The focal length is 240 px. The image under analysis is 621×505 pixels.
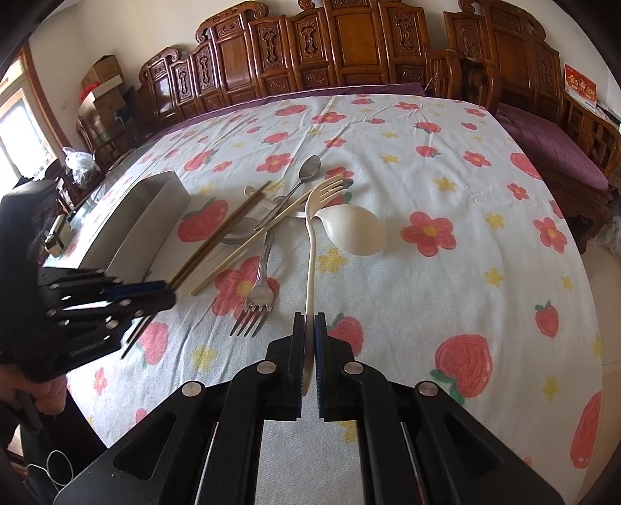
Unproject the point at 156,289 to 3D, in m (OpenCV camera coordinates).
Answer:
(-0.129, 0.023, 0.172)

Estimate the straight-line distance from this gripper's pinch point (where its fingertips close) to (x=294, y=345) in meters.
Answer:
0.033

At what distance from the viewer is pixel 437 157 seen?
10.86 inches

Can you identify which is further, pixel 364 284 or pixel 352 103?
pixel 352 103

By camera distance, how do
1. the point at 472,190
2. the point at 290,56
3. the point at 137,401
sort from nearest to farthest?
the point at 137,401 → the point at 472,190 → the point at 290,56

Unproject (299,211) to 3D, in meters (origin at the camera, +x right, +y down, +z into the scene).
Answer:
(-0.010, -0.055, 0.255)

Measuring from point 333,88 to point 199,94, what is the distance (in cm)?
92.8

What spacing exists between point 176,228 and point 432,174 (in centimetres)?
34.9

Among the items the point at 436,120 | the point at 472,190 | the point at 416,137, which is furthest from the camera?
the point at 436,120

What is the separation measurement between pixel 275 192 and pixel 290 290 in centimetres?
14.4

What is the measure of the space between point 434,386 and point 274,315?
0.476ft

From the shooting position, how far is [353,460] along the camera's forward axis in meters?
0.114

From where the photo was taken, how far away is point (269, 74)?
100.6 cm

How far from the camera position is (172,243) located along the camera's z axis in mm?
280

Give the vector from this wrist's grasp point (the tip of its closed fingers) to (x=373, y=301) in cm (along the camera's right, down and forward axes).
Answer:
(4.9, -0.6, 5.1)

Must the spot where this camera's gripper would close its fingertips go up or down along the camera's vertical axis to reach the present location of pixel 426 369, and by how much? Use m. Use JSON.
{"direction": "down", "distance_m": 0.038}

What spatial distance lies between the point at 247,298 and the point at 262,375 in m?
0.136

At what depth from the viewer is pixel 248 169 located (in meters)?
0.344

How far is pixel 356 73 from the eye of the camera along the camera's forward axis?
0.888 meters

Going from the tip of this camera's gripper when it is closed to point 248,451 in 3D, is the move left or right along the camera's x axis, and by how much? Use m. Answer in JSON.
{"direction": "left", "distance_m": 0.016}

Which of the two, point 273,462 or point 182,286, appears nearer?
point 273,462

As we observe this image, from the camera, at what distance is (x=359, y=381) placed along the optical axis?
0.235ft

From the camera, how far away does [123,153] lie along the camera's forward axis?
1.304 metres

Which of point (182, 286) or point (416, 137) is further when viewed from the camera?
point (416, 137)

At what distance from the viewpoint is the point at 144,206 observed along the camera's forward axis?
351mm

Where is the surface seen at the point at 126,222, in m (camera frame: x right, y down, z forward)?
(-0.313, -0.068, 0.318)

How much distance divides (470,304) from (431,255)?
0.184ft
